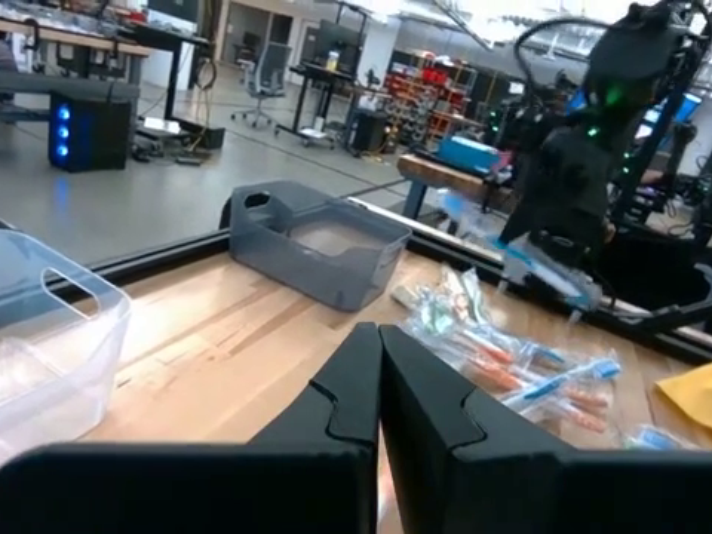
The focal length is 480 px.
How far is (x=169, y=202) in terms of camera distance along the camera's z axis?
320.1cm

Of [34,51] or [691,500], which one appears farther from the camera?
[34,51]

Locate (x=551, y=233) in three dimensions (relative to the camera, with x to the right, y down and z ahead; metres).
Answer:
(0.201, -0.034, 0.507)

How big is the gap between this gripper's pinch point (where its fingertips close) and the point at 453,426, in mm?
47

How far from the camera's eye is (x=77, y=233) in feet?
8.010

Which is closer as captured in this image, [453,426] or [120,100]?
[453,426]

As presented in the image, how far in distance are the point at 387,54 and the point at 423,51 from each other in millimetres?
364

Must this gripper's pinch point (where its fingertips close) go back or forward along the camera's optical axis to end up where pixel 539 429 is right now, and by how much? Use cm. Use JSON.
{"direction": "back", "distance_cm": 4.6}

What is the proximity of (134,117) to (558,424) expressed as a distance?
3731 mm

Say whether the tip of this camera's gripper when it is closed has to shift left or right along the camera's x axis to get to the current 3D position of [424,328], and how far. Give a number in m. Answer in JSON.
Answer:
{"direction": "right", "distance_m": 0.063}

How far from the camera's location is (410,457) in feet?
0.250

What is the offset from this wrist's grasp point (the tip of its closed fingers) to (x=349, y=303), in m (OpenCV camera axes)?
(-0.013, 0.020, 0.414)

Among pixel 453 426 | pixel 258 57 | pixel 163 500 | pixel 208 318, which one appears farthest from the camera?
pixel 258 57

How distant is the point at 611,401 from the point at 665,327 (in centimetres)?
23.9

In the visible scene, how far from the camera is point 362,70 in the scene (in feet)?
16.581

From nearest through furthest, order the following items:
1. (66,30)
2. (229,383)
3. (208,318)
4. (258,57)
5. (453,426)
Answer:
(453,426) < (229,383) < (208,318) < (66,30) < (258,57)

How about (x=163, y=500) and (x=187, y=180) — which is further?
(x=187, y=180)

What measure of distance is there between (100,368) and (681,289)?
1943 mm

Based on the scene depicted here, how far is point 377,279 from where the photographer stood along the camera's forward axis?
1.769 feet

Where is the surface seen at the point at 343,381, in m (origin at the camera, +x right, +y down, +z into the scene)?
(-0.002, 0.018, 0.076)

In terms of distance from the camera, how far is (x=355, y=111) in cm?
507.5

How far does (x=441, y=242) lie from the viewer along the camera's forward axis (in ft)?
2.739

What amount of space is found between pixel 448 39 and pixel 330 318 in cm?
490.0

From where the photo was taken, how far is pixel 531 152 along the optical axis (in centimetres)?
49.6

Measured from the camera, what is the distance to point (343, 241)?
2.225 feet

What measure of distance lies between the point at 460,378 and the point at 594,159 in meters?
0.441

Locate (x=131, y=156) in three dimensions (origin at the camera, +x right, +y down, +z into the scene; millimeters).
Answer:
(-1860, -914, 3881)
